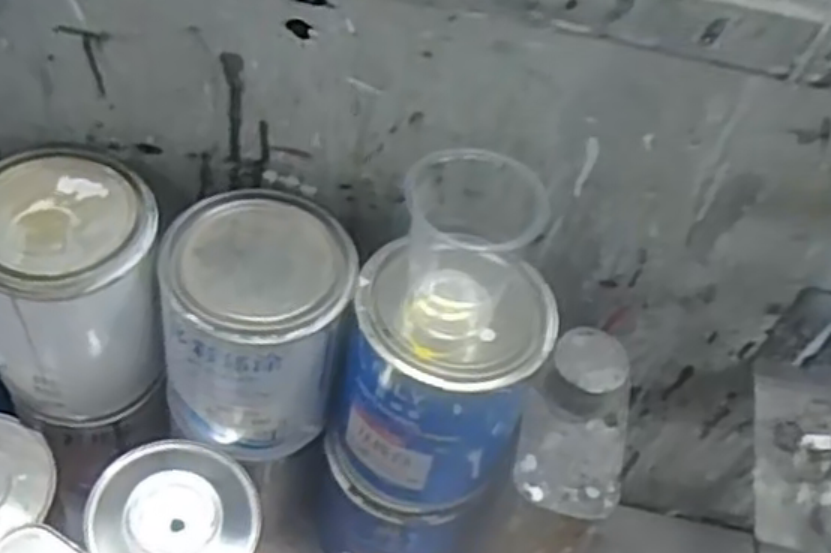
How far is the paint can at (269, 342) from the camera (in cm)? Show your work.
Opposite edges: (257, 189), (257, 461)
Actual size ≈ 16.0 cm
Apparent size = 461 - 189 = 272 px
Focal length ≈ 990 px
Distance from the camera = focal length · actual size / apparent size = 990 · 16.0 / 272 = 58.2 cm
